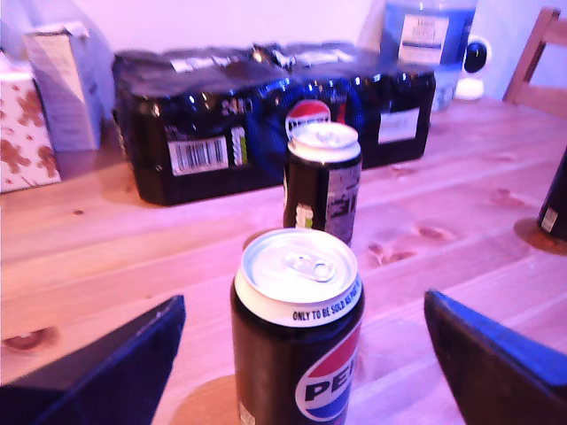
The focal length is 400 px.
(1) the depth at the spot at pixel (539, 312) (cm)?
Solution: 32 cm
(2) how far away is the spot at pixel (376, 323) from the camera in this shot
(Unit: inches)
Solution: 12 in
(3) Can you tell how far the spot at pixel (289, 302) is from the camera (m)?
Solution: 0.17 m
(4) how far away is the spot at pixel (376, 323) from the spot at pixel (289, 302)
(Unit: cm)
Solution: 16 cm
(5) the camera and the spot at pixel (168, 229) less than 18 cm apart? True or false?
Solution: False
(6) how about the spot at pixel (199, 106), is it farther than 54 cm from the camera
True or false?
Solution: False
